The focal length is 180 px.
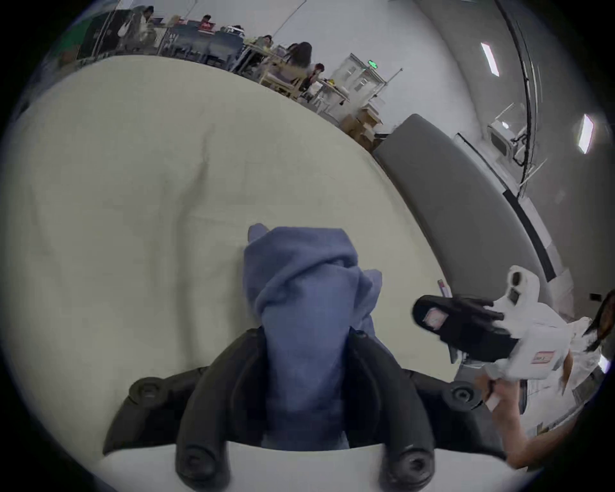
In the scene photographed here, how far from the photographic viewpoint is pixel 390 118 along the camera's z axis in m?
5.280

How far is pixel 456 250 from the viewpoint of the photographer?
71.6cm

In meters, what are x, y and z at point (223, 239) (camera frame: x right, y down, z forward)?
(-0.093, -0.008, 0.186)

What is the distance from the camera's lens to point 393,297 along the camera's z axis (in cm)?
32.3

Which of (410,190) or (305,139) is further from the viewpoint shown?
(410,190)

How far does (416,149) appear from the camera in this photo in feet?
3.098

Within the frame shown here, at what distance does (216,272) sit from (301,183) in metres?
0.249

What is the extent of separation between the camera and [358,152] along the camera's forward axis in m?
0.878

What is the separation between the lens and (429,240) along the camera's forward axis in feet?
2.774

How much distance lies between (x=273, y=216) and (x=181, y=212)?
0.124 metres

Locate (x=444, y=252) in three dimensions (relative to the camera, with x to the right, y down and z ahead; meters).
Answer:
(0.704, 0.028, 0.772)

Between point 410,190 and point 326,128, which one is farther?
point 410,190

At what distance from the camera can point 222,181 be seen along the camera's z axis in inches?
8.97

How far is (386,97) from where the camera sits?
454.3 cm

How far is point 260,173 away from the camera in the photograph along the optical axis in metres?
0.286

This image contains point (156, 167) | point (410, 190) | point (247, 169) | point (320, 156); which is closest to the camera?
point (156, 167)

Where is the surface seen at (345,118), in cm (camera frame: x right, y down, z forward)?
(127.7, -435.2, 511.0)

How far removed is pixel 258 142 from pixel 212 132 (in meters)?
0.104

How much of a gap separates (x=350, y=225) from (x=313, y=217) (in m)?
0.101

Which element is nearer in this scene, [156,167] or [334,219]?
[156,167]

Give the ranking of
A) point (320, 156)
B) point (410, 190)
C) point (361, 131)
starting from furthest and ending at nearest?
1. point (361, 131)
2. point (410, 190)
3. point (320, 156)

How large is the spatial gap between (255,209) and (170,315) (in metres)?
0.169

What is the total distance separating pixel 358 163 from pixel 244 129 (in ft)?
1.773
